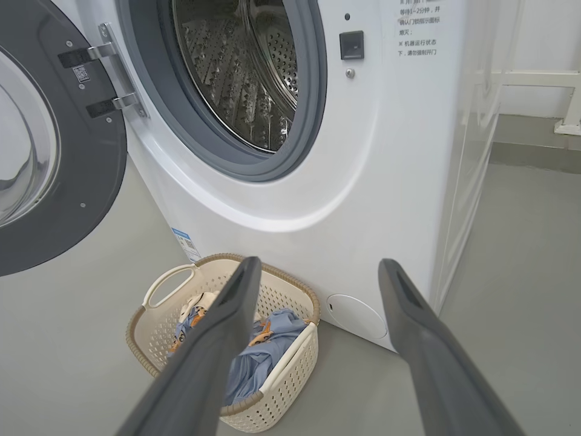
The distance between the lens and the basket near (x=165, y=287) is 538 millimetres.
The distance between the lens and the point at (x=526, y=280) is 536 millimetres.
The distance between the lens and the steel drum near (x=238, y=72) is 552 millimetres.
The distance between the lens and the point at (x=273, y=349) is 411 millimetres.
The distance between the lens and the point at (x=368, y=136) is 284 millimetres.
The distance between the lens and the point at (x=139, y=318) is 491 millimetres.
